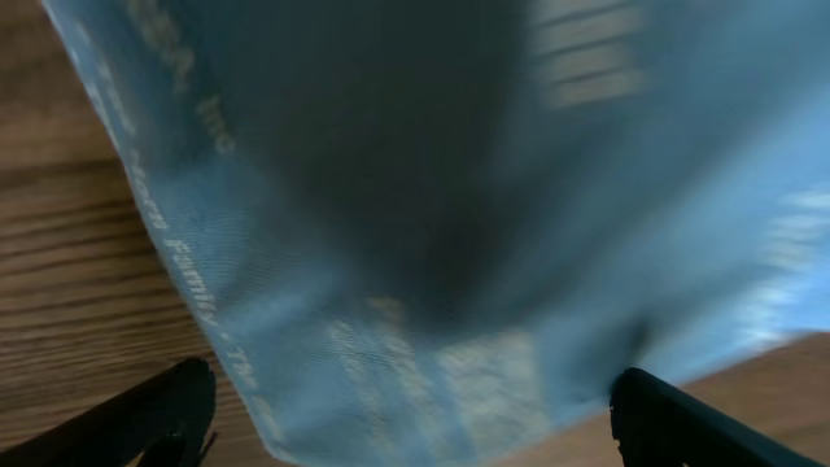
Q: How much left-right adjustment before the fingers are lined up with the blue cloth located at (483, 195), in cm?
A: Relative to the jaws, the side-to-side position of the blue cloth located at (483, 195) is 1.7 cm to the right.
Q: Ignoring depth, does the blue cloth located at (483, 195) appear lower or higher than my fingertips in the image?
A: In the image, the blue cloth located at (483, 195) appears higher than the fingertips.
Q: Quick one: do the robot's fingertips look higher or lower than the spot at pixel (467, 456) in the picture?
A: In the picture, the robot's fingertips appear higher than the spot at pixel (467, 456).
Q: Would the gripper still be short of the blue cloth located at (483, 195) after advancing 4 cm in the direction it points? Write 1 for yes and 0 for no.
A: 0
